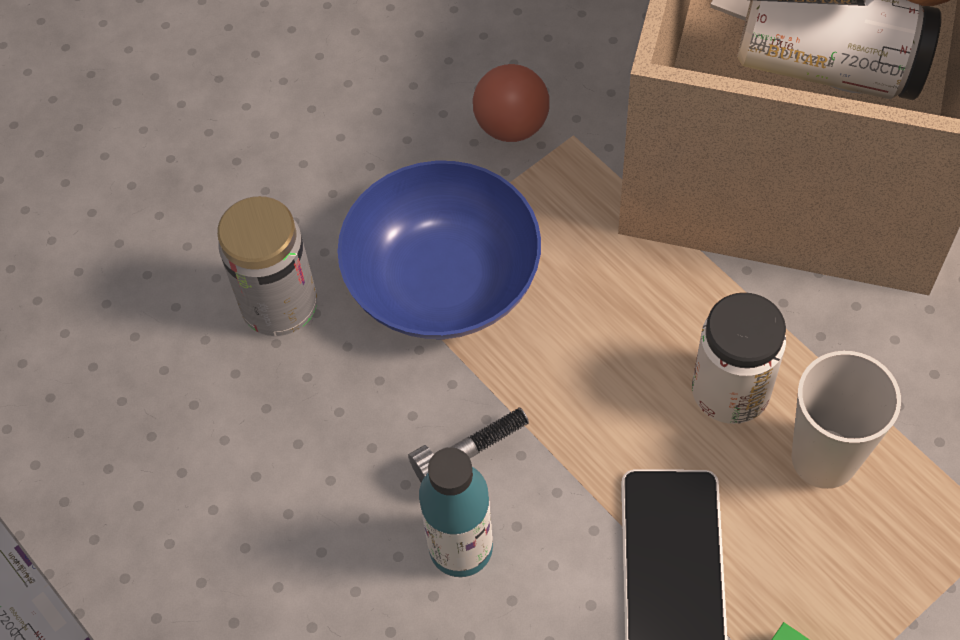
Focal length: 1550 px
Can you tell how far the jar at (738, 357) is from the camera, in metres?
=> The estimated depth of the jar at (738, 357) from the camera is 1.13 m.
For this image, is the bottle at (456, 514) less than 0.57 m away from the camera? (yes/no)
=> No.
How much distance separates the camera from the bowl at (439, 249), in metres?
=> The distance between the camera and the bowl at (439, 249) comes out to 1.30 m.
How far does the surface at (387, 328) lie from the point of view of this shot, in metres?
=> The surface at (387, 328) sits 1.27 m from the camera.
